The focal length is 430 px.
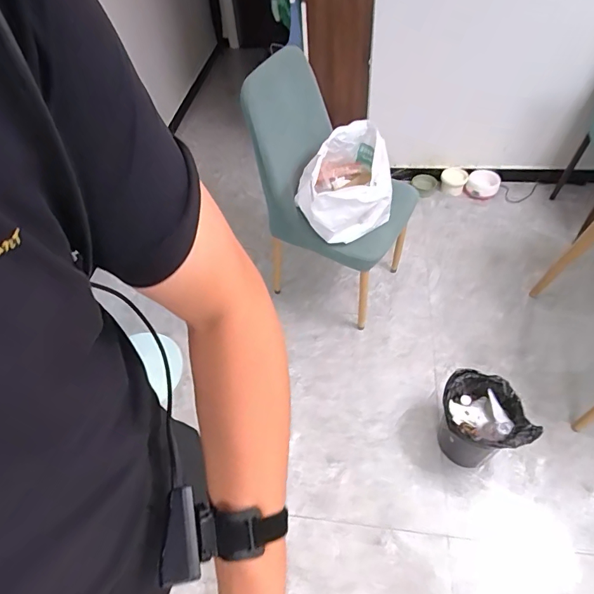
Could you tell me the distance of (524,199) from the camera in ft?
6.759

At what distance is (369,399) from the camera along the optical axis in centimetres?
155.3

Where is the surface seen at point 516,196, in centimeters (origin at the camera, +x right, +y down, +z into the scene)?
(109.3, -50.1, 212.5)

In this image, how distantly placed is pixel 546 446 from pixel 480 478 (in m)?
0.262

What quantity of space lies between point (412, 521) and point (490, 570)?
24.3cm

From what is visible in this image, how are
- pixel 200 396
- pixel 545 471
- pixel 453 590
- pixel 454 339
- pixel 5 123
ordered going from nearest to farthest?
1. pixel 5 123
2. pixel 200 396
3. pixel 453 590
4. pixel 545 471
5. pixel 454 339

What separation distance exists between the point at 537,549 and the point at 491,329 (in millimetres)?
721

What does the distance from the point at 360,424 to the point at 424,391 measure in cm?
26.7

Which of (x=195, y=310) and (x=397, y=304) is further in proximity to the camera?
(x=397, y=304)

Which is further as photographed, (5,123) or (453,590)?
(453,590)

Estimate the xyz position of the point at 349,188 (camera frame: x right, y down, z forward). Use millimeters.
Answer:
(159, -325, 1279)

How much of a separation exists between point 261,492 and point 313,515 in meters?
1.134

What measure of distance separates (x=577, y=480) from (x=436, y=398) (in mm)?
483

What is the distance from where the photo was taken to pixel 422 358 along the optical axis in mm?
1649

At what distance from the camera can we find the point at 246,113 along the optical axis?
133.3 cm

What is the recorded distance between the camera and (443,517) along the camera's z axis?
1327mm

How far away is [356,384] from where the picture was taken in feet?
5.235

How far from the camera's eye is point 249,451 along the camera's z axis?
340 mm

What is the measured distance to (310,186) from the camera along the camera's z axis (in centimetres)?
133.3

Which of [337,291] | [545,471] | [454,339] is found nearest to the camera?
[545,471]

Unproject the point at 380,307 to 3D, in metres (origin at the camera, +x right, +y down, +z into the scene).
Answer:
(0.353, 0.044, 1.805)

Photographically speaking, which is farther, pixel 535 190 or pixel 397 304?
pixel 535 190

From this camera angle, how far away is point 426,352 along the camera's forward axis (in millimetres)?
1652
